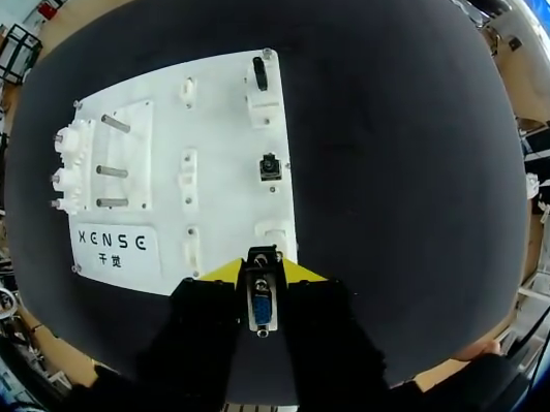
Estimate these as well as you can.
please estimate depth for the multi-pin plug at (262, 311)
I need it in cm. About 10.2 cm.
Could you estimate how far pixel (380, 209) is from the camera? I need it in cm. 20.1 cm, roughly.
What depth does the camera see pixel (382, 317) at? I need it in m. Roughly 0.205 m.
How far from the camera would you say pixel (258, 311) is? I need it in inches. Somewhere near 4.0 in.
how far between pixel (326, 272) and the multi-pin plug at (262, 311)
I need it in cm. 11.7 cm or so.
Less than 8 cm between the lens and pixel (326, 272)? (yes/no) no
